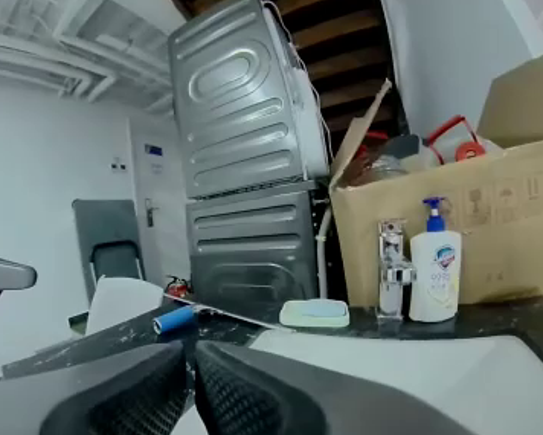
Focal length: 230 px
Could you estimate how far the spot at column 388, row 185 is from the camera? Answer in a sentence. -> That's 43.8 centimeters.
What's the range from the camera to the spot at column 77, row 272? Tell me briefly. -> Depth: 150.4 centimeters.
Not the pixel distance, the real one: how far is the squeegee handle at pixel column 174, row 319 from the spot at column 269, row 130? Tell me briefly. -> About 66.5 centimeters apart.
